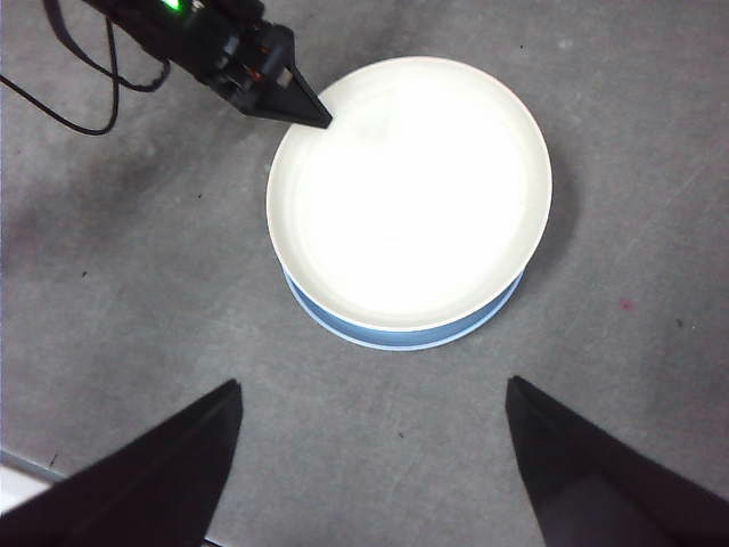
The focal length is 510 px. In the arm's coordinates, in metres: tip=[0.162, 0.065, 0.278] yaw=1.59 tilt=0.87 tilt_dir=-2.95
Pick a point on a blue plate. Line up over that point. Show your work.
Blue plate: pixel (411, 341)
Spot straight below the gripper: (443, 491)
Offset right in the picture ≈ -0.017 m
Offset up in the picture ≈ 0.099 m
Picture right, in the arm's axes = (cos(yaw), sin(yaw)) = (cos(1.59), sin(1.59)) = (-0.019, 1.000)
Picture up, in the arm's axes = (-sin(yaw), cos(yaw)) = (-1.000, -0.019)
Move = offset right × picture right + offset up × picture up = -0.017 × (-0.019, 1.000) + 0.099 × (-1.000, -0.019) = (-0.099, -0.019) m
Target = tip + move = (0.162, 0.065) + (-0.099, -0.019) = (0.063, 0.046) m
Length of the move = √((-0.099)² + (-0.019)²) = 0.101 m
Lined up before moving (within 0.02 m)? 0.101 ≥ 0.02, so no
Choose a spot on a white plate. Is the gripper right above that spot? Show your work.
White plate: pixel (408, 210)
Spot straight below the gripper: (443, 491)
Offset right in the picture ≈ -0.014 m
Offset up in the picture ≈ 0.194 m
Picture right, in the arm's axes = (cos(yaw), sin(yaw)) = (cos(1.59), sin(1.59)) = (-0.019, 1.000)
Picture up, in the arm's axes = (-sin(yaw), cos(yaw)) = (-1.000, -0.019)
Move = offset right × picture right + offset up × picture up = -0.014 × (-0.019, 1.000) + 0.194 × (-1.000, -0.019) = (-0.194, -0.018) m
Target = tip + move = (0.162, 0.065) + (-0.194, -0.018) = (-0.032, 0.047) m
Length of the move = √((-0.194)² + (-0.018)²) = 0.195 m
Lined up (within 0.02 m)? 0.195 ≥ 0.02, so no
